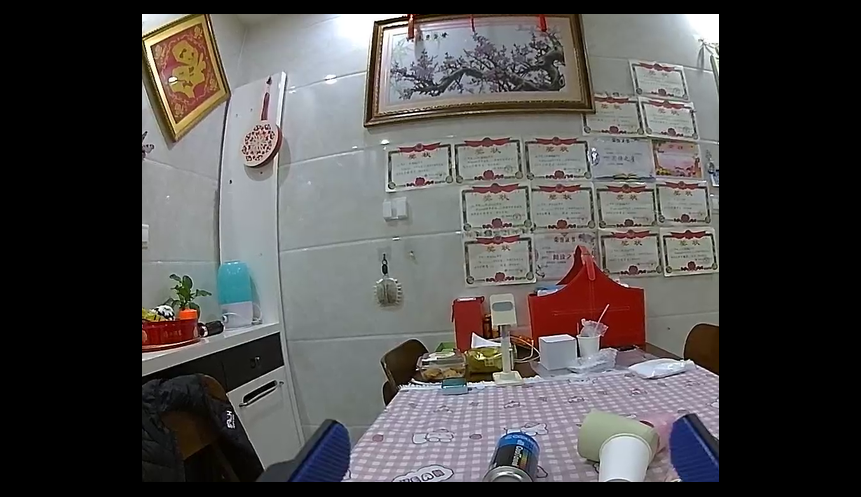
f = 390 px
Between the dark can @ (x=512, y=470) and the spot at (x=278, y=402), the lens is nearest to the dark can @ (x=512, y=470).
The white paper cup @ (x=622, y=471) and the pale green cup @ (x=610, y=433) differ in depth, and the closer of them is the white paper cup.
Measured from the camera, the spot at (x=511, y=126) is one hundred fifty-five centimetres away.
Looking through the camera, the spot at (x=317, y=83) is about one hundred seventy-two centimetres away.
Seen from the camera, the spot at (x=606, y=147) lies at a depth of one hundred forty-eight centimetres.
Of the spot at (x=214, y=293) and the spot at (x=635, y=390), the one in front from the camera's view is the spot at (x=635, y=390).
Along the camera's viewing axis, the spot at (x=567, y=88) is one hundred fifty-one centimetres out.
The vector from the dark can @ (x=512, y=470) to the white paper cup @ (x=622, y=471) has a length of thirteen centimetres.
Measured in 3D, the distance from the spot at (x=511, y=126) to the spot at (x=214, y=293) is one hundred forty-eight centimetres.
